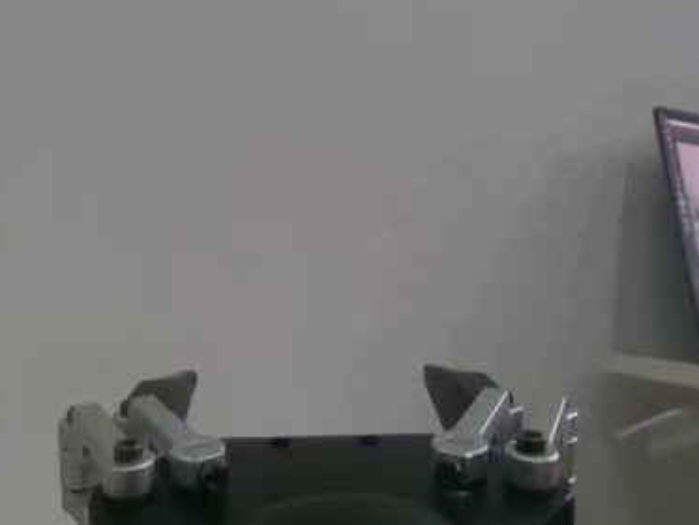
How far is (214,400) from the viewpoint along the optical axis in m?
0.554

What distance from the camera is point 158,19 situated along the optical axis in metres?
0.556

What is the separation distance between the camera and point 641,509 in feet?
2.219

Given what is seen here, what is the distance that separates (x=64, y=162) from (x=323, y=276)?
0.257m

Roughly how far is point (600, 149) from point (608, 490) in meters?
0.360

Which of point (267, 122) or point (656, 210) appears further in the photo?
point (656, 210)

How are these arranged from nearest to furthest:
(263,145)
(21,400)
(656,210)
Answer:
(21,400) → (263,145) → (656,210)

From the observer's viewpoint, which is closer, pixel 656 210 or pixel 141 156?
pixel 141 156

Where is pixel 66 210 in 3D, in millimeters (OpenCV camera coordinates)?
(-251, -45, 525)

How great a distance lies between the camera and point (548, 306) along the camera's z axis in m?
0.660

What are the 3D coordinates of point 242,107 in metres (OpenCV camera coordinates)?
(-0.102, -0.146, 0.576)

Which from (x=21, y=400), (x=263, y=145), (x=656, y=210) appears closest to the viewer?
(x=21, y=400)

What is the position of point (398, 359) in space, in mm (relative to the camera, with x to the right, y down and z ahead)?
(46, 93, 609)

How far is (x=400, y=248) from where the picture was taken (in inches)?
24.24

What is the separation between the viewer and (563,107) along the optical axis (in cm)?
67.9

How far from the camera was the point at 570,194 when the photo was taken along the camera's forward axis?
2.221 feet

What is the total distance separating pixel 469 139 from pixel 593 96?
15.9 cm

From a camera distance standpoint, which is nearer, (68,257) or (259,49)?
(68,257)

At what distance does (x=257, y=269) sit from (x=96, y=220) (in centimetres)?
15.1

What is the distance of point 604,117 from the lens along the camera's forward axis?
695 mm

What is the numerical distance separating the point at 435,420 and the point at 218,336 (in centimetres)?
22.8

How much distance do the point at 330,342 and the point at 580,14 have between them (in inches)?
17.74

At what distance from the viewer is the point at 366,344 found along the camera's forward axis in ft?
1.967
